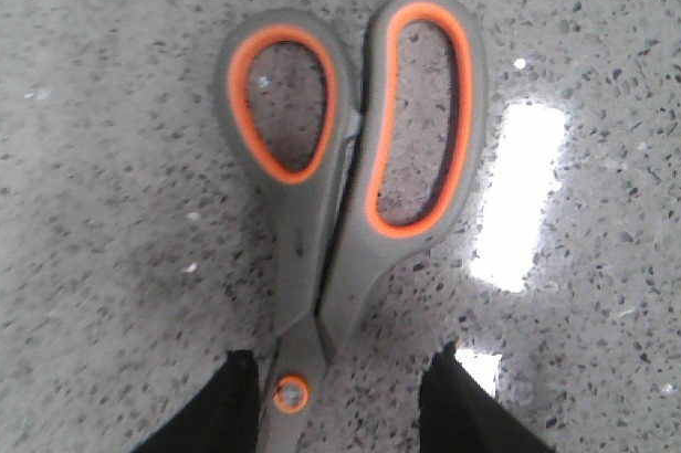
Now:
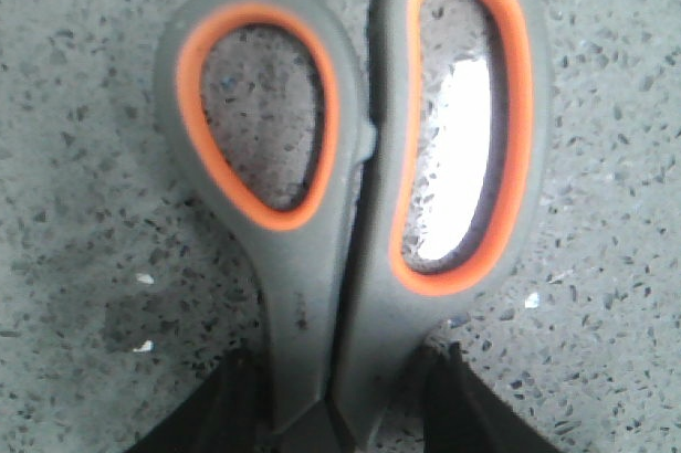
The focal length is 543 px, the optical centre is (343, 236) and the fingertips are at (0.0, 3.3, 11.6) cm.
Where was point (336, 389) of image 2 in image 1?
[321, 305]
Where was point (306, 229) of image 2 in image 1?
[307, 183]
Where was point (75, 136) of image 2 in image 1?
[158, 113]
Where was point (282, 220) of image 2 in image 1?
[292, 177]
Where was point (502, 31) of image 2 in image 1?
[456, 51]
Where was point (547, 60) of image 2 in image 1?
[485, 71]
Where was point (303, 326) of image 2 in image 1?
[300, 254]
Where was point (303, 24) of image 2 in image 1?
[315, 41]
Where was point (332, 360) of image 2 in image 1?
[320, 284]
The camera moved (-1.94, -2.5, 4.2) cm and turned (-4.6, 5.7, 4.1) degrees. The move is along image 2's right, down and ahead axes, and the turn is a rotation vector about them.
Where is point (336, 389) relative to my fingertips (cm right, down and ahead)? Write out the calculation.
Same point in image 1: (321, 305)
Lens distortion: small
Without the rotation = (321, 305) rotated by (4.6, -5.7, -4.1) degrees = (270, 265)
Shift in y = 265 - 389 = -124 px
Pixels from centre = 265 - 236 = 29 px
Depth = (focal length * move down - pixels from centre * move ahead) / shift = (543 * (-2.5) - 29 * 4.2) / (-124) = (-1357.5 - 121.8) / (-124) = -1479.3 / (-124) = 11.9 cm
Right of the camera = (x - centre x) * depth / focal length = (336 - 343) * 11.9 / 543 = -0.2 cm
Down from the camera = (y - centre y) * depth / focal length = (389 - 236) * 11.9 / 543 = 3.4 cm
From the fingertips = (right, down, depth) - fingertips = (-0.2, 3.4, 11.9) - (0.0, 3.3, 11.6) = (-0.2, 0.1, 0.3) cm
Is that point where the fingertips would close? yes
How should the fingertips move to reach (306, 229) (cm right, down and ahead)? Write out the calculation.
Same point in image 1: (307, 183)
Lens distortion: small
Without the rotation = (307, 183) rotated by (4.6, -5.7, -4.1) degrees = (246, 142)
Shift in y = 142 - 229 = -87 px
Pixels from centre = 142 - 236 = -94 px
Depth = (focal length * move down - pixels from centre * move ahead) / shift = (543 * (-2.5) - (-94) * 4.2) / (-87) = (-1357.5 - (-394.8)) / (-87) = -962.7 / (-87) = 11.1 cm
Right of the camera = (x - centre x) * depth / focal length = (306 - 343) * 11.1 / 543 = -0.8 cm
Down from the camera = (y - centre y) * depth / focal length = (229 - 236) * 11.1 / 543 = -0.1 cm
From the fingertips = (right, down, depth) - fingertips = (-0.8, -0.1, 11.1) - (0.0, 3.3, 11.6) = (-0.8, -3.4, -0.5) cm
Is that point where the fingertips would close? no
